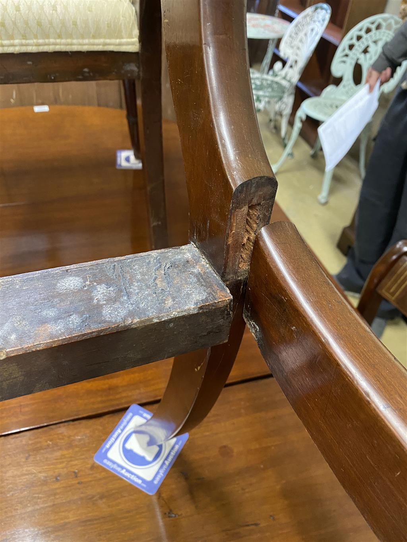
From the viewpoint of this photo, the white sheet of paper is 1.52 meters away.
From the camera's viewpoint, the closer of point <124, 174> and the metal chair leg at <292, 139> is point <124, 174>.
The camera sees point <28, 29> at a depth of 1.11 meters.
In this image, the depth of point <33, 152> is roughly 1.64 meters.
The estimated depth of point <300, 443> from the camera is 1.10 meters.
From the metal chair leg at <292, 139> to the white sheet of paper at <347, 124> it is 1.18 meters.
